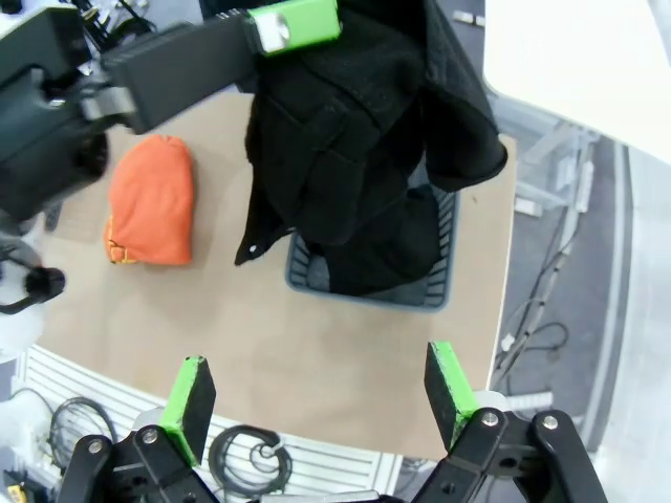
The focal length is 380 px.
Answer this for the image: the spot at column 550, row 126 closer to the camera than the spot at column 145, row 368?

no

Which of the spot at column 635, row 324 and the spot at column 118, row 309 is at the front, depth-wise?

spot at column 118, row 309

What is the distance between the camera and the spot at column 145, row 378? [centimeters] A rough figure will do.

62

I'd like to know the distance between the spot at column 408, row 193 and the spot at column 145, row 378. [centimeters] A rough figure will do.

56

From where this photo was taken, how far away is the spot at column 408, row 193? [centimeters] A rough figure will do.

52

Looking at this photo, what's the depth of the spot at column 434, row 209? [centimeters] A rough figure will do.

52

